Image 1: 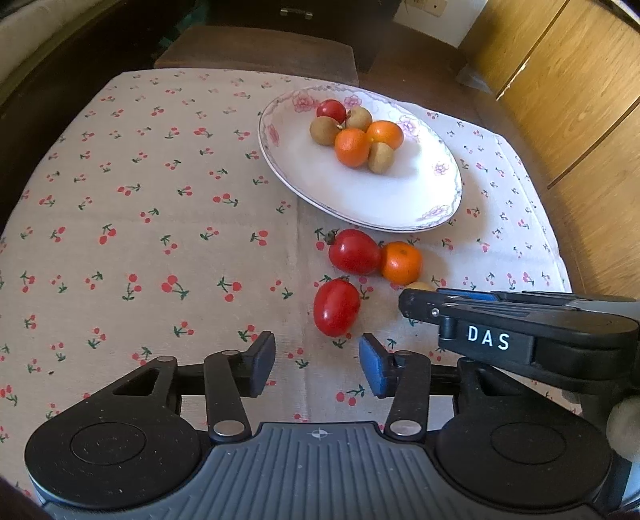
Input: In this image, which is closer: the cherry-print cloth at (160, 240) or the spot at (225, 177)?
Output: the cherry-print cloth at (160, 240)
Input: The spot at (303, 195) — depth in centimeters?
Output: 19.3 centimeters
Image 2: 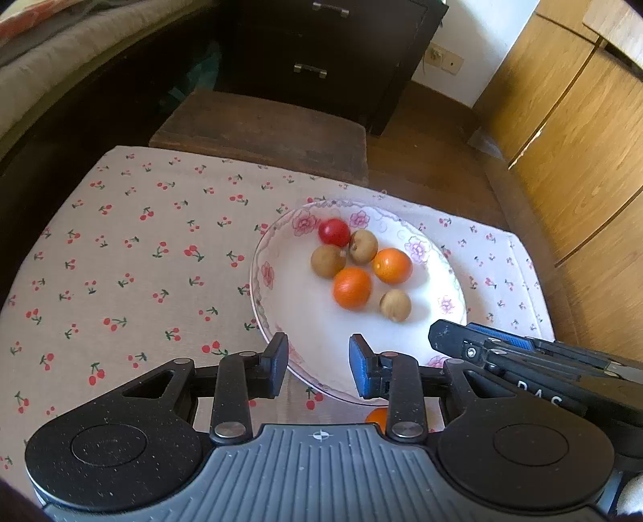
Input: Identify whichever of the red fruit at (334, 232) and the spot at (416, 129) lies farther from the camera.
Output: the spot at (416, 129)
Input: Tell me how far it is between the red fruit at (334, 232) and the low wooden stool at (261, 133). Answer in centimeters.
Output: 19.4 centimeters
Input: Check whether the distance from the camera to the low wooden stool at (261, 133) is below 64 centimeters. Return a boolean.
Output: true
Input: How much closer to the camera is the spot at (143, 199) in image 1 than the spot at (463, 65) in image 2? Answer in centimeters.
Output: 74.6 centimeters
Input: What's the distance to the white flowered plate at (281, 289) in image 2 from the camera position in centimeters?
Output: 23.5 centimeters
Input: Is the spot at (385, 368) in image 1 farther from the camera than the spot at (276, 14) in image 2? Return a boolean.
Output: false
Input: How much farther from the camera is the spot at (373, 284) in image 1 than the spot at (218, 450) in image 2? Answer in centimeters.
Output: 16.6 centimeters
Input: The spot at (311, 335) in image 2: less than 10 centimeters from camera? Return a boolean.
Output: false
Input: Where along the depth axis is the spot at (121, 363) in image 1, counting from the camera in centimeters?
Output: 14.8 centimeters
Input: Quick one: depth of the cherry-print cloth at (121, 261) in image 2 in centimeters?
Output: 21.6 centimeters
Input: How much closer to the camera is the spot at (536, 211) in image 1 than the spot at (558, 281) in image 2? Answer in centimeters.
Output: 32.3 centimeters
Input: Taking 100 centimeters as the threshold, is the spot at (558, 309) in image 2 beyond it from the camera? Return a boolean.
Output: false
